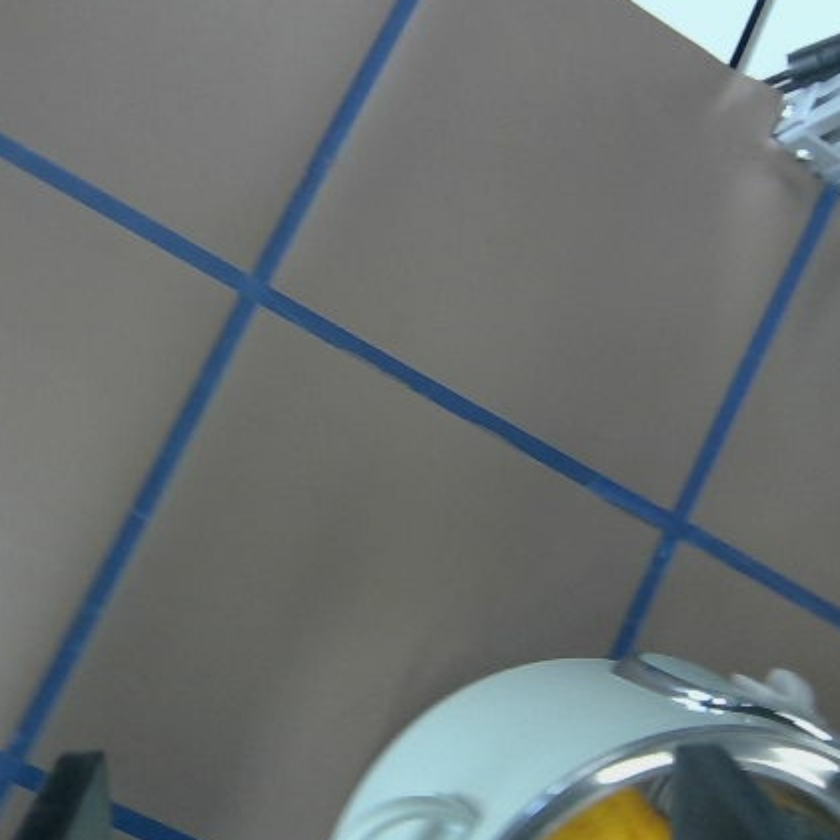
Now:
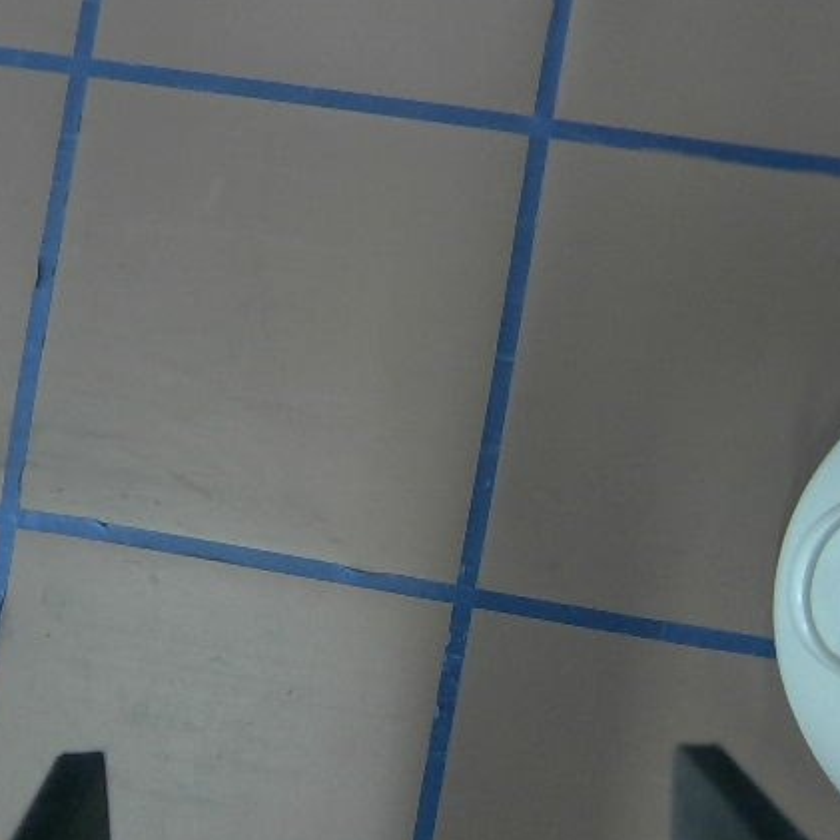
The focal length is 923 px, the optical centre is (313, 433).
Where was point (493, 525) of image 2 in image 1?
[66, 695]
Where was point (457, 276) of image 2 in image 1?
[119, 411]
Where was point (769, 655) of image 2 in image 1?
out of view
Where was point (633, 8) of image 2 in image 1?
[382, 209]
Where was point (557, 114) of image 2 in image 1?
[273, 283]
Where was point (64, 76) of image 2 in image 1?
out of view
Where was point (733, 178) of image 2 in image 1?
[421, 409]
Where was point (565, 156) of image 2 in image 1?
[268, 329]
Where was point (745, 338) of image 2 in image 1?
[384, 570]
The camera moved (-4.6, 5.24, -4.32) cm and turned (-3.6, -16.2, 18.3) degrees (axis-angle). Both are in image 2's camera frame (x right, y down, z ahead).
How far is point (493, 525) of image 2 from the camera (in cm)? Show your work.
Same point in image 1: (66, 695)
Lens distortion: small
Corrected for the turn = (66, 695) rotated by (3.6, 16.2, -18.3) degrees = (411, 650)
Parallax in y = 650 − 525 = 125 px
Pixels from centre = 650 − 433 = 217 px
Depth = (focal length × move down − pixels from centre × move ahead) ÷ parallax = (923 × 5.24 − 217 × (-4.32)) ÷ 125 = (4836.52 − (-937.44)) ÷ 125 = 5773.96 ÷ 125 = 46.2 cm
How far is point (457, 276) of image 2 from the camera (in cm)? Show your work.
Same point in image 1: (119, 411)
Lens distortion: small
Corrected for the turn = (119, 411) rotated by (3.6, 16.2, -18.3) degrees = (372, 374)
Parallax in y = 374 − 276 = 98 px
Pixels from centre = 374 − 433 = -59 px
Depth = (focal length × move down − pixels from centre × move ahead) ÷ parallax = (923 × 5.24 − (-59) × (-4.32)) ÷ 98 = (4836.52 − 254.88) ÷ 98 = 4581.64 ÷ 98 = 46.8 cm
